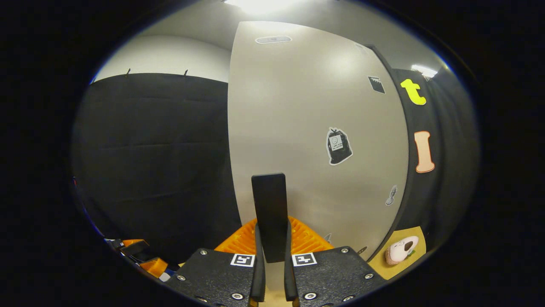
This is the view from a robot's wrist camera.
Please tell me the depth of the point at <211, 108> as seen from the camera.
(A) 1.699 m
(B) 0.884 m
B
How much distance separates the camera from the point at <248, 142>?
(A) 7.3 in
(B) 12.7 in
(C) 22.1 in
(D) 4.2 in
A
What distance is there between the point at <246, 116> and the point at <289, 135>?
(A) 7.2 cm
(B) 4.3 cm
A
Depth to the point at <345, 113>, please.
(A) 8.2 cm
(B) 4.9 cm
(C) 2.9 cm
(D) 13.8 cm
D
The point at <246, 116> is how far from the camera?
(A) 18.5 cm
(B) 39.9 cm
A
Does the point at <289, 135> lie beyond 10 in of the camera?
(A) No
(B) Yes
A
